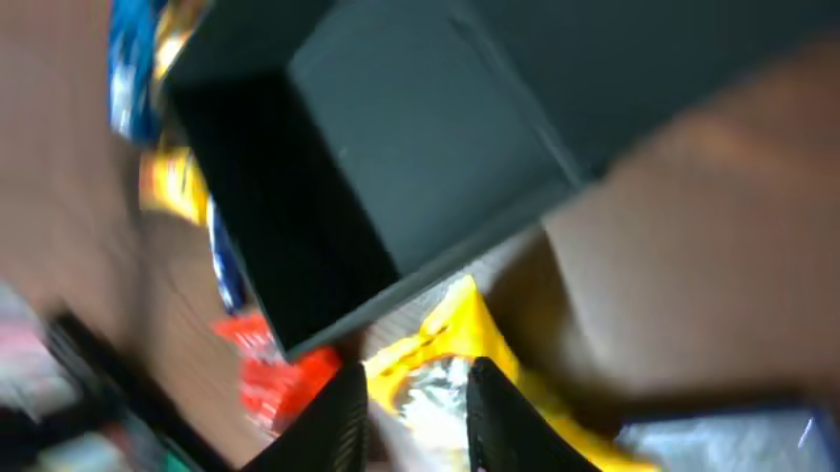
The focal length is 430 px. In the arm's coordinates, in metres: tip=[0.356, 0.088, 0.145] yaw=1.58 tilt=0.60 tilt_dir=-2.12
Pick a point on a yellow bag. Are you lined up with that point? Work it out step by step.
Yellow bag: at (460, 334)
Spot straight below the gripper: (564, 269)
Offset right in the image ≈ -0.041 m
Offset up in the image ≈ -0.032 m
Image right, in the arm's axes = (cos(yaw), sin(yaw)) = (cos(1.58), sin(1.58)) = (-0.009, 1.000)
Image up, in the arm's axes = (-sin(yaw), cos(yaw)) = (-1.000, -0.009)
Move = offset right * image right + offset up * image up = -0.041 * (-0.009, 1.000) + (-0.032) * (-1.000, -0.009) = (0.032, -0.041) m
Target = tip + move = (0.356, 0.088) + (0.032, -0.041) = (0.388, 0.047) m
Distance to move = sqrt(0.032^2 + (-0.041)^2) = 0.052 m
Lined up (within 0.02 m)? 0.052 >= 0.02, so no
